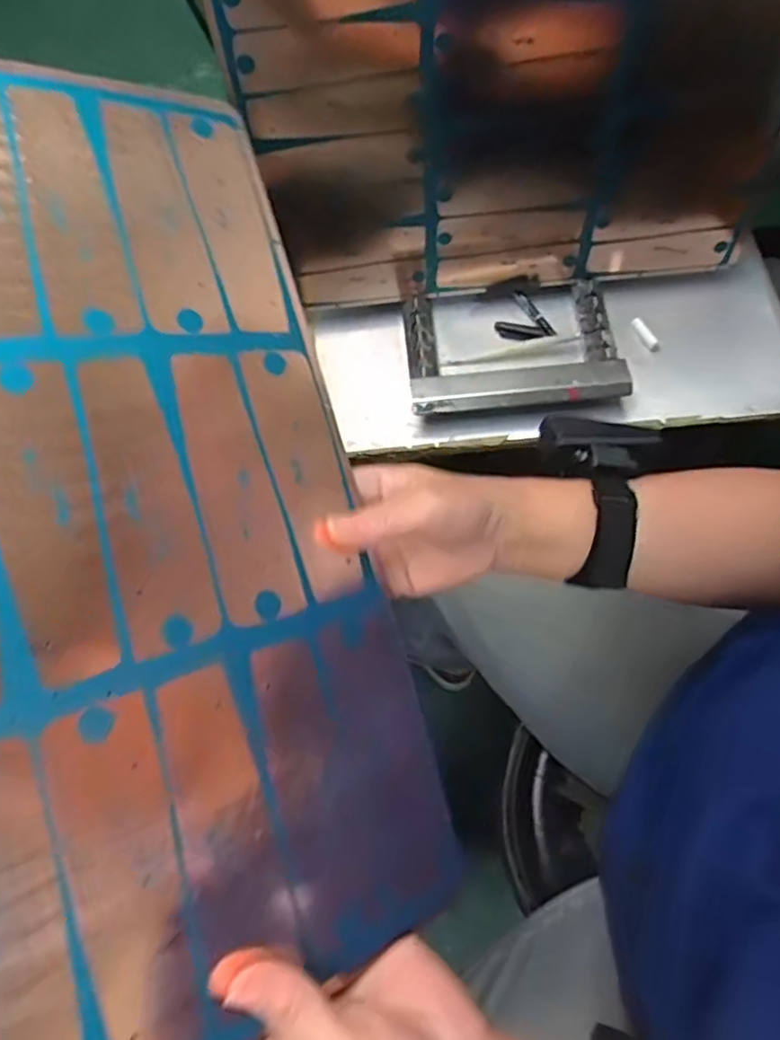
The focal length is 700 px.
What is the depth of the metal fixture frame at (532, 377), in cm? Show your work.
Edges: (407, 357), (614, 340)
True size ≈ 19.5 cm
Apparent size = sqrt((614 - 407)^2 + (357 - 340)^2) = 208 px
Distance from the camera = focal length * true size / apparent size = 700 * 19.5 / 208 = 65.6 cm
